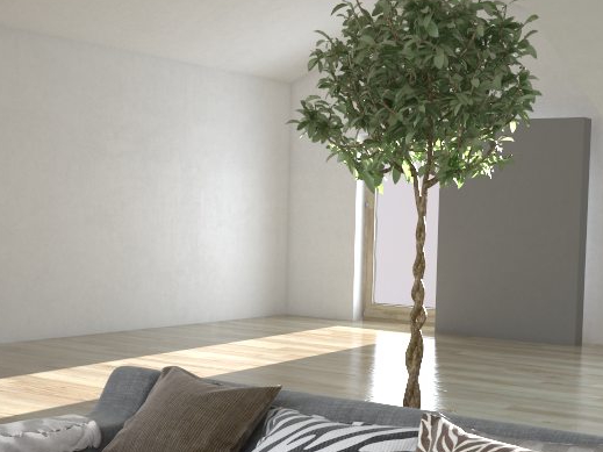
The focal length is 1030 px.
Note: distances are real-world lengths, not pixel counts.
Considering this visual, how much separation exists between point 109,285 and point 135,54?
2.31 metres

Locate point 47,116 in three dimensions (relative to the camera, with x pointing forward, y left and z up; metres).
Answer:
(9.72, 2.30, 0.98)

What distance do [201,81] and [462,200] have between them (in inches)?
121

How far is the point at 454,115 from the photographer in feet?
9.68

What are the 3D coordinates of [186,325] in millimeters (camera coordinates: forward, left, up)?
(11055, 1211, -1066)

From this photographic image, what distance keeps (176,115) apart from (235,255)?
176 cm

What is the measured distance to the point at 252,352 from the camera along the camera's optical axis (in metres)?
9.04

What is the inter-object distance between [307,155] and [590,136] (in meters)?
3.62

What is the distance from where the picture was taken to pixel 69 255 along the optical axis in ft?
32.6

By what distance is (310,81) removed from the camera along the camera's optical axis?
12.3 m

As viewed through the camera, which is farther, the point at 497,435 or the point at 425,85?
the point at 425,85

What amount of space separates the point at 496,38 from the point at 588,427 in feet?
11.1

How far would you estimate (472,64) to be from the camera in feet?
10.1

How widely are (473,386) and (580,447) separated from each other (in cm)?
510

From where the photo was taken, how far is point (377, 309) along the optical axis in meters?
12.0

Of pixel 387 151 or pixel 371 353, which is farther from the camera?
pixel 371 353

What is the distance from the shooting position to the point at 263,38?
434 inches

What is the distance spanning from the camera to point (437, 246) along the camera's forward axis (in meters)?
10.9

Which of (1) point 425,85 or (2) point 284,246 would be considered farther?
(2) point 284,246

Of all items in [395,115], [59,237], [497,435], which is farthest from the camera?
[59,237]

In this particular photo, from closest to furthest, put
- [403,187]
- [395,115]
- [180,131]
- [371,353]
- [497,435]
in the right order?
1. [497,435]
2. [395,115]
3. [371,353]
4. [180,131]
5. [403,187]

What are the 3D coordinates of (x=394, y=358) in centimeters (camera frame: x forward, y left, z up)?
(882, -80, -114)

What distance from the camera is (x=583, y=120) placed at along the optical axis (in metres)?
9.91
